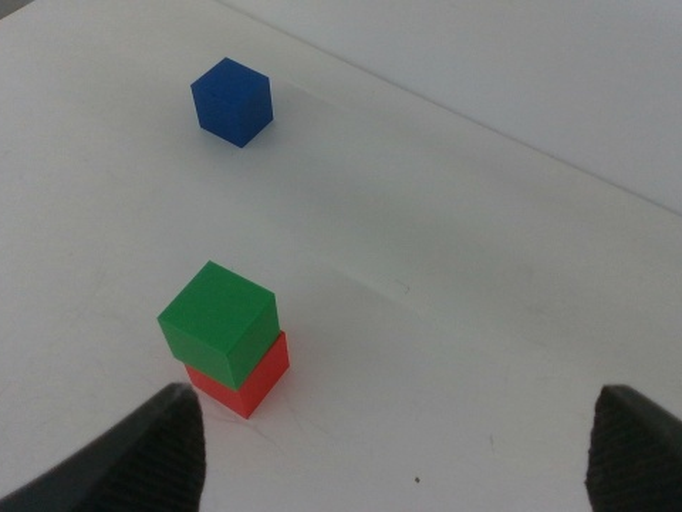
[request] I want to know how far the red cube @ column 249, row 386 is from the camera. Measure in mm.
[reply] roughly 428 mm
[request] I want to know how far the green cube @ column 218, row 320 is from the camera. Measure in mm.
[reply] roughly 388 mm
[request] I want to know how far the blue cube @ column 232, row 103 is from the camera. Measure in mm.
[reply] roughly 572 mm
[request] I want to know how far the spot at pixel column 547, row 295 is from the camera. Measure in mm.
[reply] roughly 524 mm
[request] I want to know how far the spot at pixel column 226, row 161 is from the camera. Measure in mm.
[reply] roughly 602 mm
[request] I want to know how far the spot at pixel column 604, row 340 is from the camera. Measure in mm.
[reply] roughly 500 mm
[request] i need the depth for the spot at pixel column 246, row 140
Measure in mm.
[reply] roughly 612 mm
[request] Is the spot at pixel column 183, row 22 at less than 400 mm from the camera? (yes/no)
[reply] no
